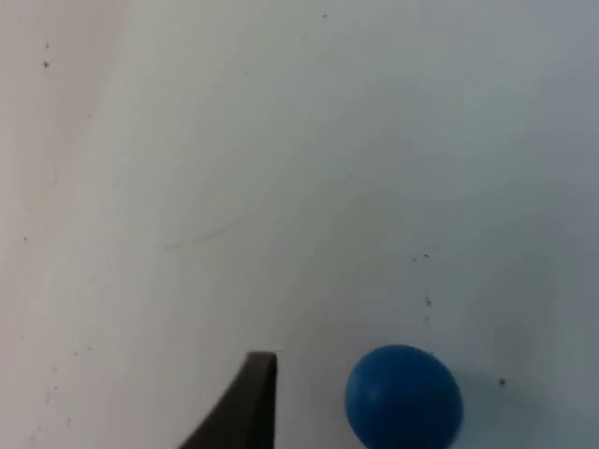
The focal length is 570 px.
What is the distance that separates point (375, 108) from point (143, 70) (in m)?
0.116

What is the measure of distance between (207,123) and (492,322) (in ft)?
0.523

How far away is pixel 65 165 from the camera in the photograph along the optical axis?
0.274 metres

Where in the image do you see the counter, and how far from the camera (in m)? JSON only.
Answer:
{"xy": [282, 140], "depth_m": 0.271}

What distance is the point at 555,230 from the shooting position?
9.93 inches

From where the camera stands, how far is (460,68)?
10.79 inches

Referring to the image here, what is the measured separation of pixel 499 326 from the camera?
0.244 m

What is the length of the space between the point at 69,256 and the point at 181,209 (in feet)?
0.180

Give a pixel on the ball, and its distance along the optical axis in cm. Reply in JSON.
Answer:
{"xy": [403, 396], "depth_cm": 21.0}

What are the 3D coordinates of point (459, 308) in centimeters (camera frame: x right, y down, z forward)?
(6.9, 2.9, 24.7)

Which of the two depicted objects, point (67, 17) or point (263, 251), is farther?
point (67, 17)

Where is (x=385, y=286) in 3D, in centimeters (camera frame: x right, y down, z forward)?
(3.8, 2.0, 25.1)

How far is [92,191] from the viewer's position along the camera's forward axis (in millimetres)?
270

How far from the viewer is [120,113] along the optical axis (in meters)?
0.279

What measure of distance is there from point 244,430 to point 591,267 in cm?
21.1

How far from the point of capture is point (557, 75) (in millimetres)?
270

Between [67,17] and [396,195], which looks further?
[67,17]

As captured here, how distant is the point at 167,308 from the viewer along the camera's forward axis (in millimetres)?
255
